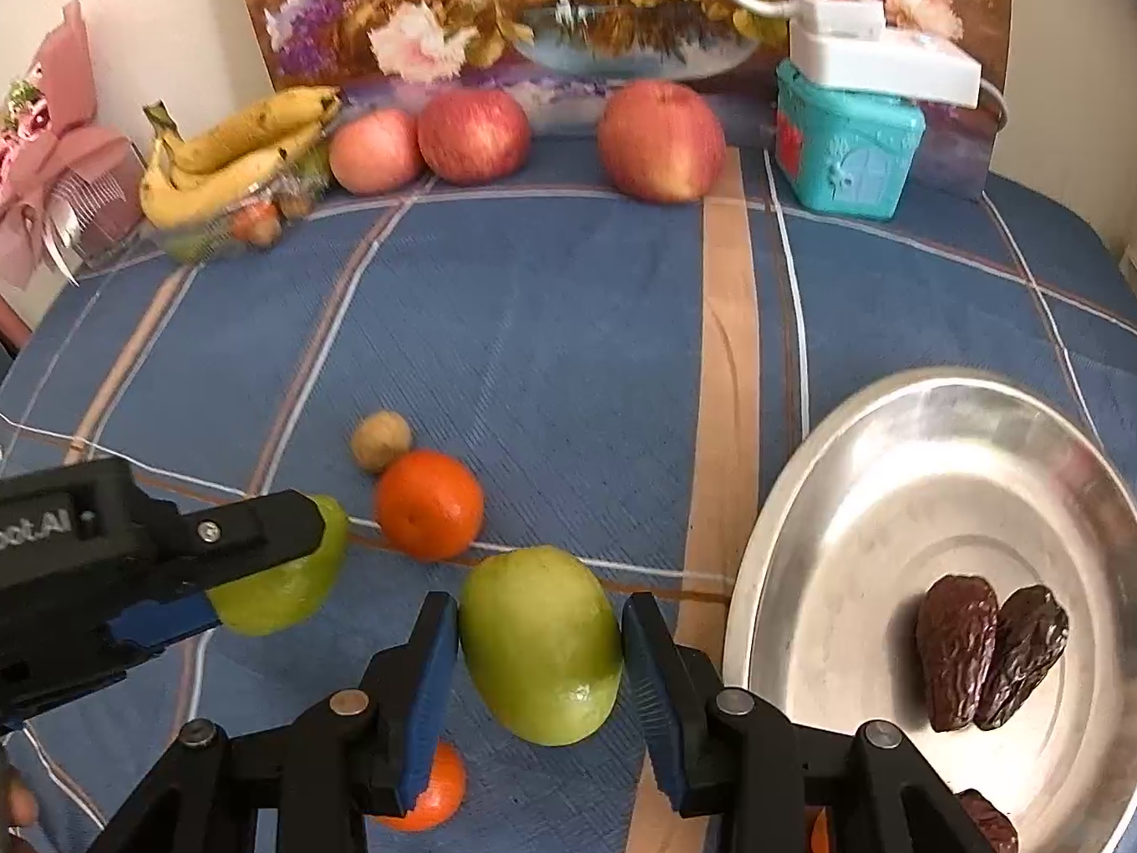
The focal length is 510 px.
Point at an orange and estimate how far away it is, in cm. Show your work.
Pixel: (428, 498)
Opposite edges: (386, 471), (471, 541)
Apparent size = sqrt((471 - 386)^2 + (541 - 471)^2) = 110 px
Physical size: about 3.8 cm
Depth = focal length * physical size / apparent size = 510 * 3.8 / 110 = 17.6 cm
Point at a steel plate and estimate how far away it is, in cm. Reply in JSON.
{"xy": [938, 471], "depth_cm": 16.1}
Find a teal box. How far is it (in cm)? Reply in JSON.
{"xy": [845, 147], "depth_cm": 19.8}
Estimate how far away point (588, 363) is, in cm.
21.2
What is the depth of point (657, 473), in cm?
18.7
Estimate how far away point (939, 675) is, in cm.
11.9
